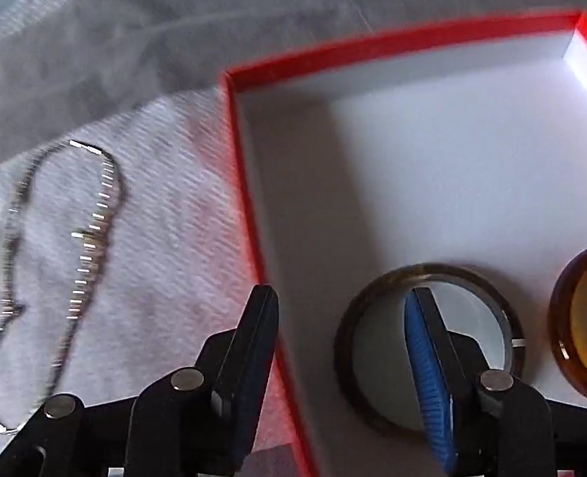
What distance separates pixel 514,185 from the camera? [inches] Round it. It's about 7 inches away.
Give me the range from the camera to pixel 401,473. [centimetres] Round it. I'd estimate 15 centimetres.
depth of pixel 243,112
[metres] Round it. Pixel 243,112 sits about 0.20 metres away.
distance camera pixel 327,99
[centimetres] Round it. It's 21 centimetres away.
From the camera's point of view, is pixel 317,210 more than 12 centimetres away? Yep.
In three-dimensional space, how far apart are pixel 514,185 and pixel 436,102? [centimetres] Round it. My estimate is 6 centimetres.
